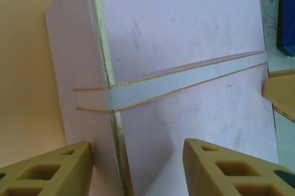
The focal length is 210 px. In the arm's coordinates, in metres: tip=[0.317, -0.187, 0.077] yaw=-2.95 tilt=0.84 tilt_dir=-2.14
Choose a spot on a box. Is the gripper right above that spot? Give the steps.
Box: at (178, 28)
Where the gripper would land: (136, 148)
Offset right in the image ≈ 0.016 m
Offset up in the image ≈ 0.056 m
Image right, in the arm's axes = (cos(yaw), sin(yaw)) = (cos(-2.95), sin(-2.95)) = (-0.982, -0.190)
Image up, in the arm's axes = (-sin(yaw), cos(yaw)) = (0.190, -0.982)
Move = offset right × image right + offset up × image up = 0.016 × (-0.982, -0.190) + 0.056 × (0.190, -0.982) = (-0.005, -0.058) m
New position = tip + move = (0.317, -0.187) + (-0.005, -0.058) = (0.312, -0.245) m
Length of the move = √((-0.005)² + (-0.058)²) = 0.058 m
Lined up (within 0.02 m)? 0.058 ≥ 0.02, so no
